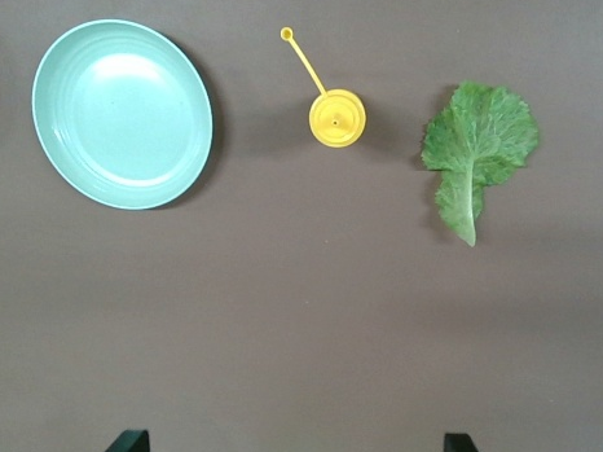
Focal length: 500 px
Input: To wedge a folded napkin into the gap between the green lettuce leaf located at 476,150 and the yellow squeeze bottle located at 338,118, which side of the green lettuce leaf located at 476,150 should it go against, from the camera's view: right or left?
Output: left
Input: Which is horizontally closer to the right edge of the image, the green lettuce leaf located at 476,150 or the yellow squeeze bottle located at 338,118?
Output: the green lettuce leaf
